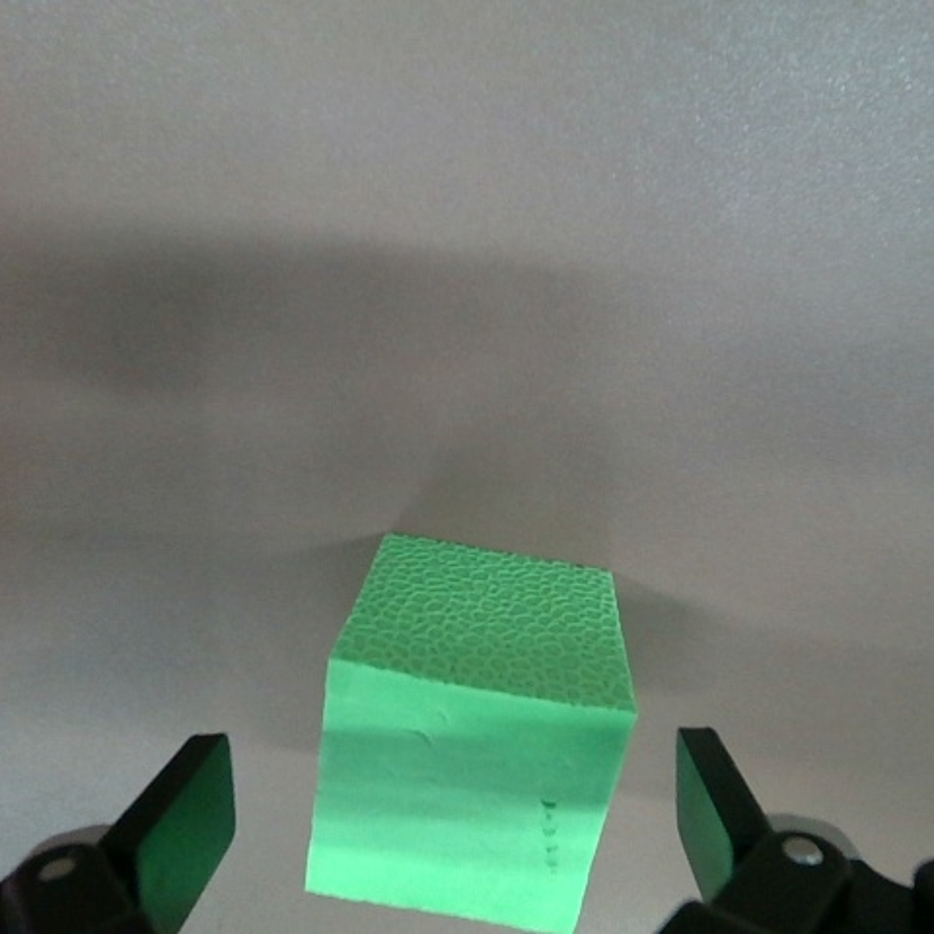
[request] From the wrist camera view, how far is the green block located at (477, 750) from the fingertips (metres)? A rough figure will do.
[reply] I estimate 0.02 metres.
